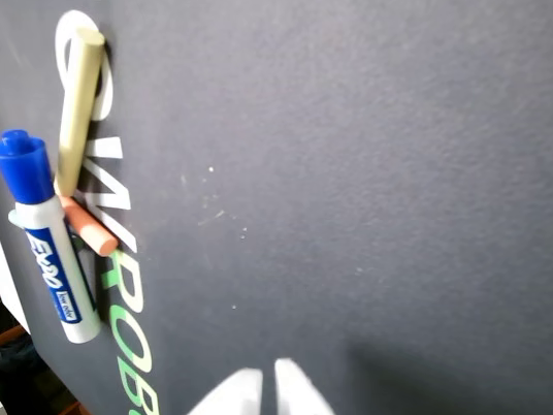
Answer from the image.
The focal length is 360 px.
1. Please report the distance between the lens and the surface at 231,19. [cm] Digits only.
8.4
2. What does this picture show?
A blue-capped Expo marker, a pale yellow stick and a short orange stick lie at the left of a dark grey surface with printed lettering, with two white gripper tips at the bottom edge.
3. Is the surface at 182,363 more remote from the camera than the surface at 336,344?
yes
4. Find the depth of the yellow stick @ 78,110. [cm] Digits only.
12.8
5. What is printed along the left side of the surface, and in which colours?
White and green letters
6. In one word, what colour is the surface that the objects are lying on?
Grey
